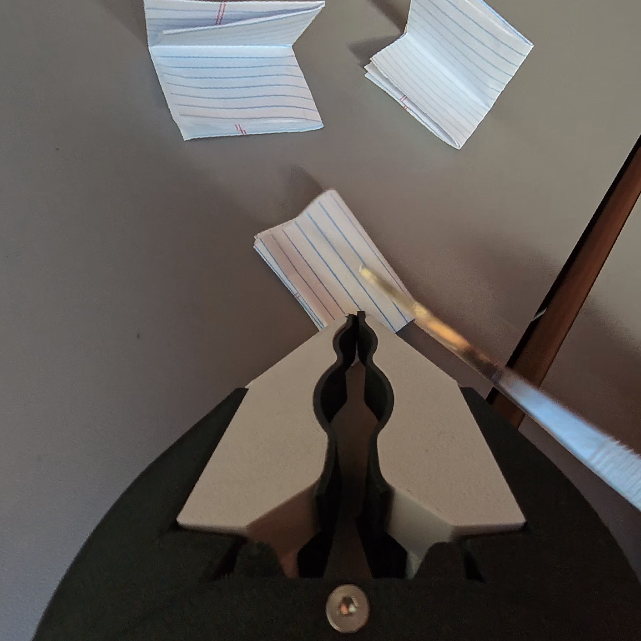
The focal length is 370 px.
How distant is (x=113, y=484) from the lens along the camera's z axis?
0.120 m

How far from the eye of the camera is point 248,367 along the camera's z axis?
140 millimetres

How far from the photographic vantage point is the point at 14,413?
0.399 ft

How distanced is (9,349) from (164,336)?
44 millimetres

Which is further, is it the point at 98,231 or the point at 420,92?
the point at 420,92

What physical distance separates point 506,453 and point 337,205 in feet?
0.430

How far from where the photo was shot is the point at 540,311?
18.5 centimetres

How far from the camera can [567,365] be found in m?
0.172

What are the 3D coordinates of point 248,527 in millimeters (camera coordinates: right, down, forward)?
(-12, 36, 63)

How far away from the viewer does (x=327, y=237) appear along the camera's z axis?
16.5 centimetres

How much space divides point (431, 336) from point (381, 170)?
86mm

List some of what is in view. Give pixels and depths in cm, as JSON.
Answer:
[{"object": "brown wooden strip", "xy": [584, 256], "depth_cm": 20.5}, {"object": "grey table", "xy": [41, 223], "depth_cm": 14.3}]

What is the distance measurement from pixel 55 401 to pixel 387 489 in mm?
112

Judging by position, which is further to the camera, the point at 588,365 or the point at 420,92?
the point at 420,92

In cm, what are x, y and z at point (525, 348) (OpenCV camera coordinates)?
(10.5, 1.4, 17.5)

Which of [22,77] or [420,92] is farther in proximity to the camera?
[420,92]

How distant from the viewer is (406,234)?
17.7 centimetres

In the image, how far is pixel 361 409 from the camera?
0.472 feet
